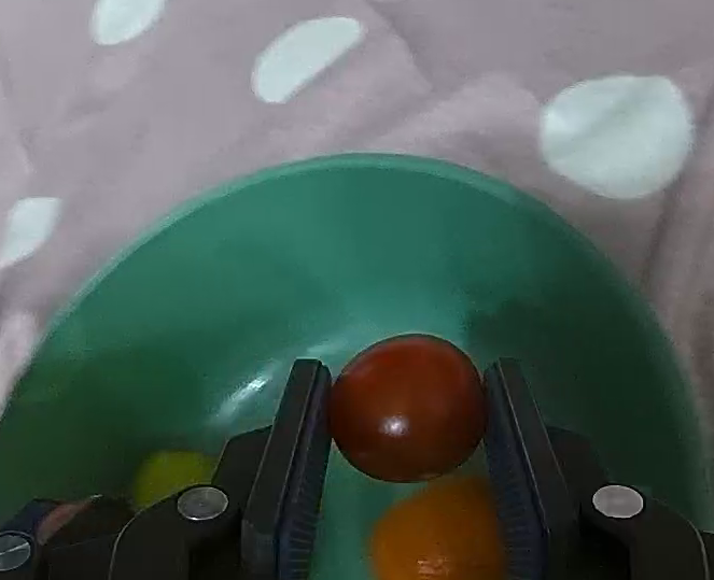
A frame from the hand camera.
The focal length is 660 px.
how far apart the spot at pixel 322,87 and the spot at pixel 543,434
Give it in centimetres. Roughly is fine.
Roughly 26 centimetres.
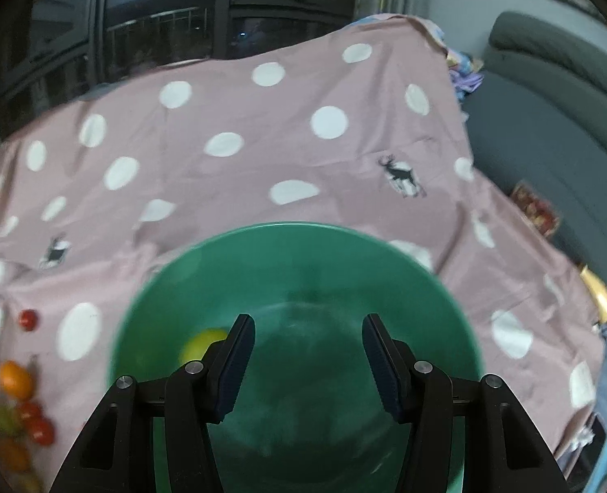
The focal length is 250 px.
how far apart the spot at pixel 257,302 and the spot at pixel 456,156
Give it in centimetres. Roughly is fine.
Roughly 49 centimetres.
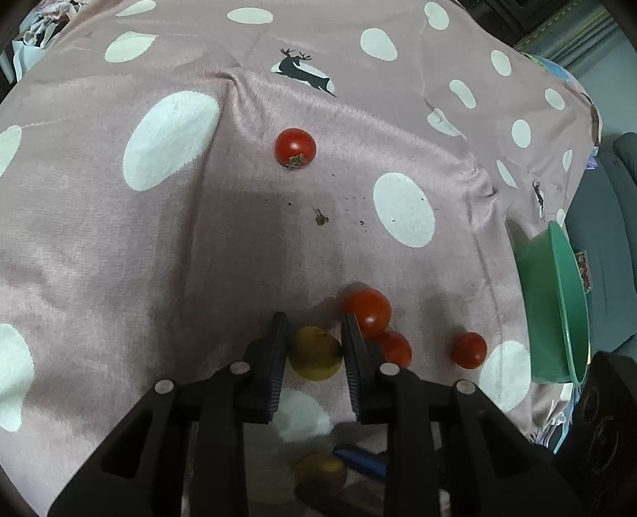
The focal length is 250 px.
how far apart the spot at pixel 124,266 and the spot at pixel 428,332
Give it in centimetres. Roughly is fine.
Roughly 19 centimetres.
